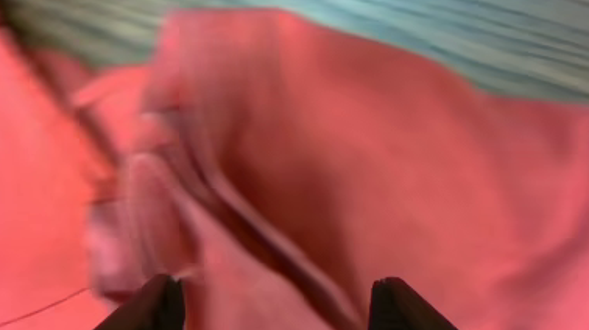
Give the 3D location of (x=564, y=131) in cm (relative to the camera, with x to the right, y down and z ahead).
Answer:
(10.1, -1.3, 19.1)

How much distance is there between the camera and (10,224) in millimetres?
180

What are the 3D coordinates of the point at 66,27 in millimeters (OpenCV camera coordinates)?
(-91, -55, 193)

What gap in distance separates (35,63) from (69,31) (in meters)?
0.024

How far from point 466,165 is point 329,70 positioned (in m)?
0.062

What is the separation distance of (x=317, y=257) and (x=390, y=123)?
2.23 inches

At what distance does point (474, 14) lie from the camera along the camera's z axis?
187 millimetres

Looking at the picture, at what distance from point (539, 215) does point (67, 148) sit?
0.567ft

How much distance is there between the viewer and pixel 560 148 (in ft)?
0.626

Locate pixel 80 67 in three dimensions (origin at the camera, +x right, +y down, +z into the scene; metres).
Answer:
(-0.081, -0.037, 0.185)

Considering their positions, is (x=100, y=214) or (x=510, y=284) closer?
(x=100, y=214)

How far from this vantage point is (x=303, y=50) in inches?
7.38

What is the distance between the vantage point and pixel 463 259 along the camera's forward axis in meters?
0.196

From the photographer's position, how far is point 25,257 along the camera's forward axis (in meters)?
0.182

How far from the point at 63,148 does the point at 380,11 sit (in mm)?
126

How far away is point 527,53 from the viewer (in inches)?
7.42

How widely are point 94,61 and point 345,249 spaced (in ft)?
0.402

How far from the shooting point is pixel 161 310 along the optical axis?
82mm

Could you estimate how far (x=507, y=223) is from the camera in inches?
7.60
